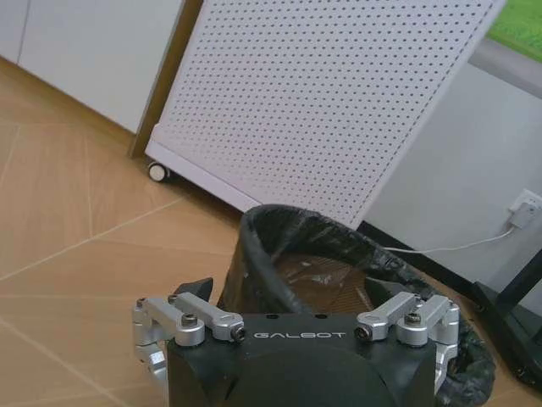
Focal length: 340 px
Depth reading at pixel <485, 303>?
107.7 cm

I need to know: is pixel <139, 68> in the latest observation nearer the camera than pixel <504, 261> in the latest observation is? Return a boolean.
True

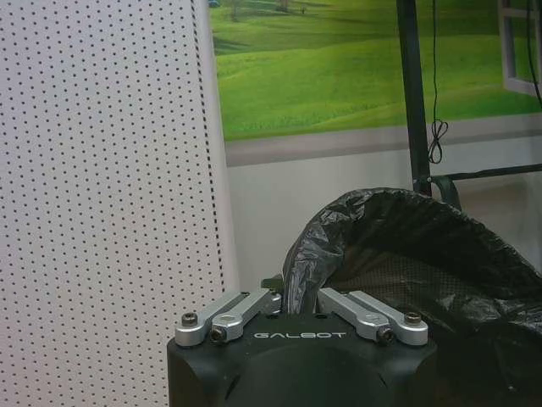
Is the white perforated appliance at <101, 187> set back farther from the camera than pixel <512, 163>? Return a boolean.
False

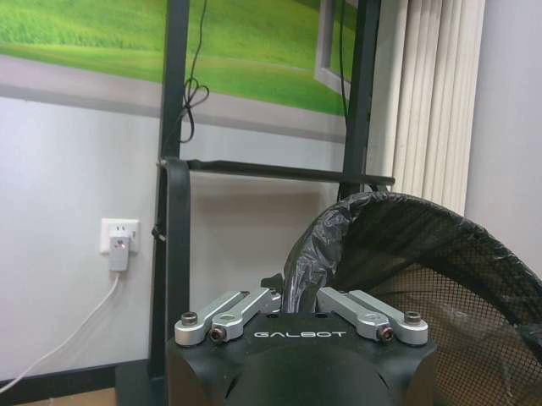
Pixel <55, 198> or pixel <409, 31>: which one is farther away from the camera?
Pixel <409, 31>

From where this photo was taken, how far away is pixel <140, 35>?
79.3 cm

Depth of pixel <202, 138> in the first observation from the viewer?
80.4 cm

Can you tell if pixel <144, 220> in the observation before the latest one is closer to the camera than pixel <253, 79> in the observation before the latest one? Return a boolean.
True

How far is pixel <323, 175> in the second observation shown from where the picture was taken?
114.9 cm

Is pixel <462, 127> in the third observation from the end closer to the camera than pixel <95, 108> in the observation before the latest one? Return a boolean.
False

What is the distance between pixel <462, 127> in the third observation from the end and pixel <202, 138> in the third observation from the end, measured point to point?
88.5 cm

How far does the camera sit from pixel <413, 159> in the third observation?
101.1 cm

